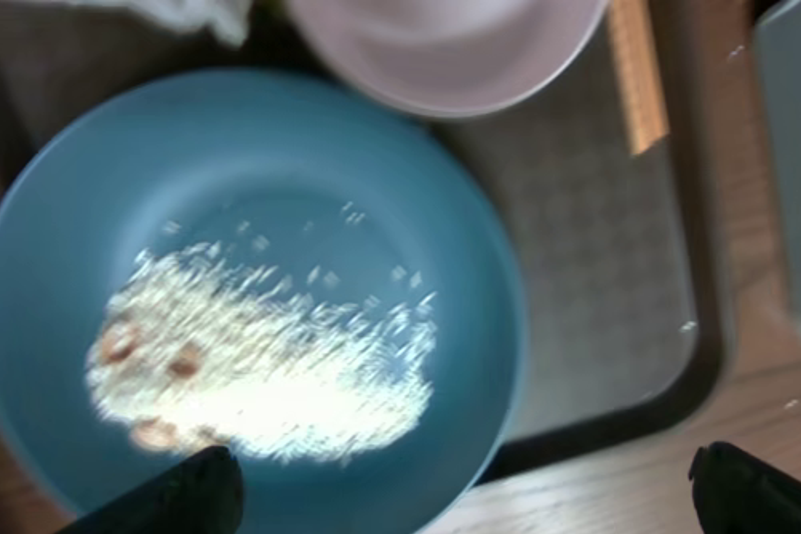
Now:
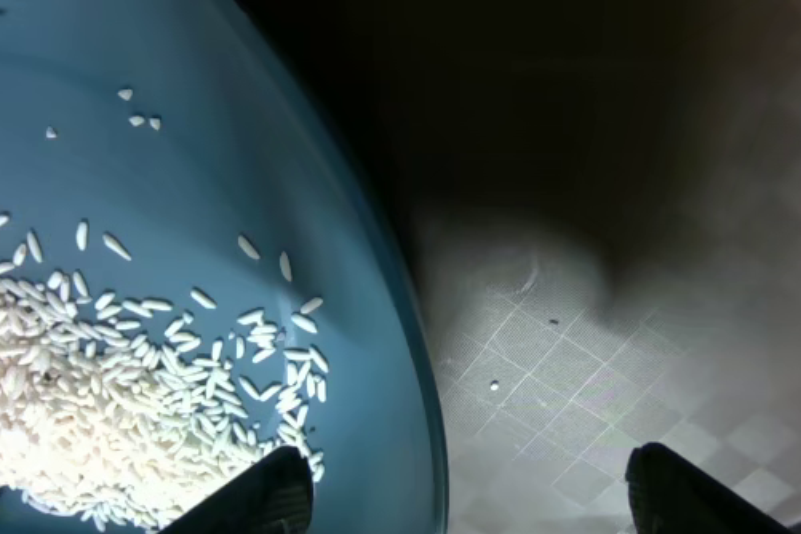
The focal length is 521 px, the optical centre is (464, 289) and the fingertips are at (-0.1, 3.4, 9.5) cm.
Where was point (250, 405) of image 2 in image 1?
[389, 361]
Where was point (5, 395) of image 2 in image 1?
[258, 367]
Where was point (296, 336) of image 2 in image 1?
[421, 313]
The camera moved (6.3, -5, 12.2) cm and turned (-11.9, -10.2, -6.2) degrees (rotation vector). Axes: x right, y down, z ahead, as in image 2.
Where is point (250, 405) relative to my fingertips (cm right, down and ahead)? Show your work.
Match in image 1: (389, 361)
Lens distortion: small
With the camera's turn undone = (389, 361) rotated by (11.9, 10.2, 6.2) degrees = (481, 249)
Parallax in x = 481 - 250 = 231 px
Pixels from centre = 481 - 464 = 17 px
Depth = (focal length * move right - pixels from centre * move ahead) / parallax = (521 * 6.3 - 17 * 12.2) / 231 = (3282.3 - 207.4) / 231 = 3074.9 / 231 = 13.3 cm
Right of the camera = (x - centre x) * depth / focal length = (250 - 464) * 13.3 / 521 = -5.5 cm
Down from the camera = (y - centre y) * depth / focal length = (405 - 289) * 13.3 / 521 = 3.0 cm
Offset = (right, down, depth) - fingertips = (-5.5, 3.0, 13.3) - (-0.1, 3.4, 9.5) = (-5.4, -0.4, 3.8) cm
Would closing now pinch that exact spot? no
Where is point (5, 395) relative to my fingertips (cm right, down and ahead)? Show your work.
Match in image 1: (258, 367)
Lens distortion: small
With the camera's turn undone = (258, 367) rotated by (11.9, 10.2, 6.2) degrees = (359, 240)
Parallax in x = 359 - 5 = 354 px
Pixels from centre = 359 - 464 = -105 px
Depth = (focal length * move right - pixels from centre * move ahead) / parallax = (521 * 6.3 - (-105) * 12.2) / 354 = (3282.3 - (-1281)) / 354 = 4563.3 / 354 = 12.9 cm
Right of the camera ~ -11.5 cm
Down from the camera ~ 2.7 cm
Offset = (right, down, depth) - fingertips = (-11.5, 2.7, 12.9) - (-0.1, 3.4, 9.5) = (-11.4, -0.7, 3.4) cm
Would closing now pinch that exact spot? no
